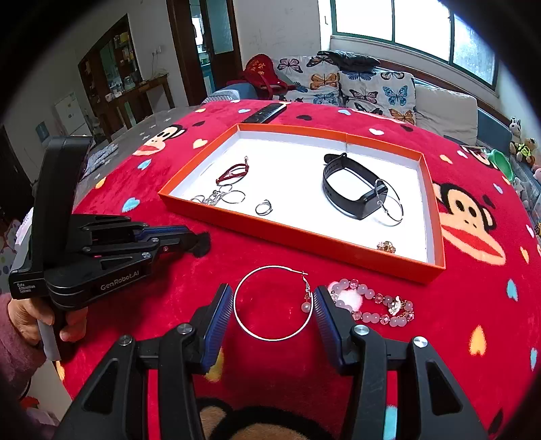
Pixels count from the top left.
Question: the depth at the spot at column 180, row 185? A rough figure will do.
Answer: 0.24m

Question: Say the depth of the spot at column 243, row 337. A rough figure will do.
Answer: 0.14m

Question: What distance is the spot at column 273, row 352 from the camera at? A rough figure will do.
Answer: 0.13m

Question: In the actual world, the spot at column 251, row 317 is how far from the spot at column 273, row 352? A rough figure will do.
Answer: 0.03m

